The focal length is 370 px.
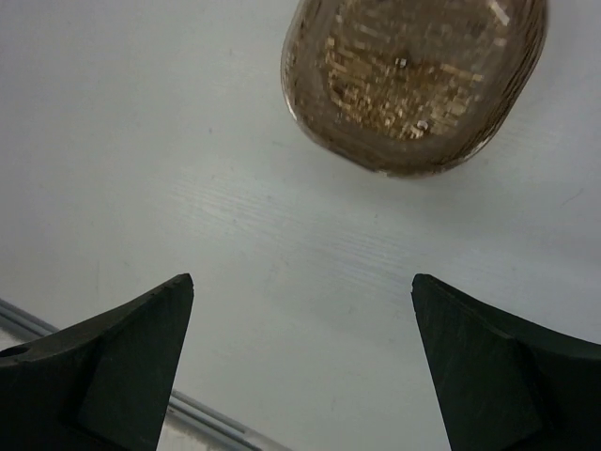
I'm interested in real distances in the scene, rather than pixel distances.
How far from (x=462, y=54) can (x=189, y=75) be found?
0.21 m

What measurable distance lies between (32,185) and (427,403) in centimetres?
44.7

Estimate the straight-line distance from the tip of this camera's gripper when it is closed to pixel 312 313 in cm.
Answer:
16.9

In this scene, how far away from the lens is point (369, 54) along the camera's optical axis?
23.8 cm

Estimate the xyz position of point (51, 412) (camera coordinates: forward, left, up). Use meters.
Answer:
(0.067, 0.047, -0.034)

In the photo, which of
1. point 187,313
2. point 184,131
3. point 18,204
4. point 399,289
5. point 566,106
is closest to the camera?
point 187,313

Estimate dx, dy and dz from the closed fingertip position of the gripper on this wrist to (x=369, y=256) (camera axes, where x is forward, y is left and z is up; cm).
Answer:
(13.6, -5.2, 0.2)

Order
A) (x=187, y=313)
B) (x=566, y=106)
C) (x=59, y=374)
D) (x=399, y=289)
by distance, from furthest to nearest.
(x=399, y=289)
(x=566, y=106)
(x=187, y=313)
(x=59, y=374)

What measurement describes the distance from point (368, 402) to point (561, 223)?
7.89 inches

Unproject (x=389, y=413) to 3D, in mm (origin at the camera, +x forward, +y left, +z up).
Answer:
(303, -70, -154)

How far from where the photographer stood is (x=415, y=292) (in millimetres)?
147

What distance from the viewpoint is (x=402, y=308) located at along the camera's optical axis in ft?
0.93

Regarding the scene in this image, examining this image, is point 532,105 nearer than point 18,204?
Yes

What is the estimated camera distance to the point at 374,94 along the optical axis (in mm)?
240

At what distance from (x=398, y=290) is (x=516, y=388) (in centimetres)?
20.7

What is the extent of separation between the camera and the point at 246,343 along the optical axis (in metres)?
0.34

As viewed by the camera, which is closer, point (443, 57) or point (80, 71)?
point (443, 57)

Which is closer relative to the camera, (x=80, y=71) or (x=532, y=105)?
(x=532, y=105)

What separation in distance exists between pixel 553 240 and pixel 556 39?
4.88 inches

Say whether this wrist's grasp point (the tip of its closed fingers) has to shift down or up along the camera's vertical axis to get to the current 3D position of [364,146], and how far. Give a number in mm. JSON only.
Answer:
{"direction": "up", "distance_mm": 76}

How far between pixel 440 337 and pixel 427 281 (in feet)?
0.07

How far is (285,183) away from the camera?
297mm

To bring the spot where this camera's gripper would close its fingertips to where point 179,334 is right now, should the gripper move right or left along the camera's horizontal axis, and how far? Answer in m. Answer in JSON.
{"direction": "left", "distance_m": 0.044}

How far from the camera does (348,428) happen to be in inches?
12.55

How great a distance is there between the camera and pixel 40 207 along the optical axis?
15.64 inches

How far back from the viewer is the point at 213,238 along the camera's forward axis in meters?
0.33

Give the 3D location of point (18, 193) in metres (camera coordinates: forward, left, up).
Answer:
(0.405, 0.318, 0.039)
